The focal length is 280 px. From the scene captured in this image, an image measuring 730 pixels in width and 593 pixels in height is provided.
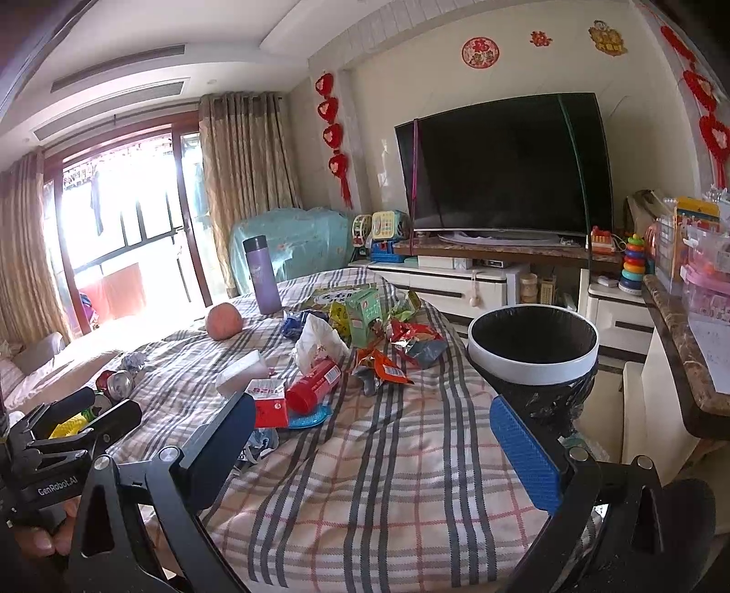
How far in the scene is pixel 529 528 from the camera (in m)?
0.134

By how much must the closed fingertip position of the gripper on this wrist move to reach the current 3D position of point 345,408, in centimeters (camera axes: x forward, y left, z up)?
(18.3, 3.0, -7.3)

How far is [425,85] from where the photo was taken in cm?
136.9

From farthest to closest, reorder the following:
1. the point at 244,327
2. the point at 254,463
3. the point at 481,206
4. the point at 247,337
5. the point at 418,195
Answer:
1. the point at 418,195
2. the point at 481,206
3. the point at 244,327
4. the point at 247,337
5. the point at 254,463

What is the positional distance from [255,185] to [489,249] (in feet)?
7.192

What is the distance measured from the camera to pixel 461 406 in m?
0.274

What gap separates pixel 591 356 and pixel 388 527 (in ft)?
0.947

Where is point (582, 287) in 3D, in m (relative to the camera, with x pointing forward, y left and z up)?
(0.974, -0.933, 0.115)

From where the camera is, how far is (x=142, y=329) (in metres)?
2.558

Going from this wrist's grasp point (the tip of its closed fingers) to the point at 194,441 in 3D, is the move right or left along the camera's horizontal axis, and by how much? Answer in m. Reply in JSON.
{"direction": "left", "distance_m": 0.057}

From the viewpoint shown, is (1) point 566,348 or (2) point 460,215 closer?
(1) point 566,348

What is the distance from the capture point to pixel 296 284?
0.859m

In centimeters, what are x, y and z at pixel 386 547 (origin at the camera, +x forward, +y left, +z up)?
(15.0, -1.1, -16.9)

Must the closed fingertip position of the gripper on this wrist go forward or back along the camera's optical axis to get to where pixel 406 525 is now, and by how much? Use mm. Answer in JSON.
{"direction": "forward", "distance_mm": 37}

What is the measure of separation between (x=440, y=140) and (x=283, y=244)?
1.277 meters

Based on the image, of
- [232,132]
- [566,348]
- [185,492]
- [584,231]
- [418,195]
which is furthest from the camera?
[232,132]

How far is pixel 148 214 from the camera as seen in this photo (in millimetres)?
2536

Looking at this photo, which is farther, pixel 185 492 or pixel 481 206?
pixel 481 206

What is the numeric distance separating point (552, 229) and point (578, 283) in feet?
1.005

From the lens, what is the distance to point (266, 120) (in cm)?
217.3

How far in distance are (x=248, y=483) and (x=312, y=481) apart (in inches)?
2.50

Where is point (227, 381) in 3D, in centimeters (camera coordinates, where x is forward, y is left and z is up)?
(34.1, 19.5, -9.3)

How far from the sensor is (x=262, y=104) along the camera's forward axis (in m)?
2.081

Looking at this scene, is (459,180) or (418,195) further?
(418,195)

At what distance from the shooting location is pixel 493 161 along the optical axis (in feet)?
3.820

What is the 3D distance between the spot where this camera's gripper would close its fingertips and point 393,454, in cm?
14.8

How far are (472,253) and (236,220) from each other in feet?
6.795
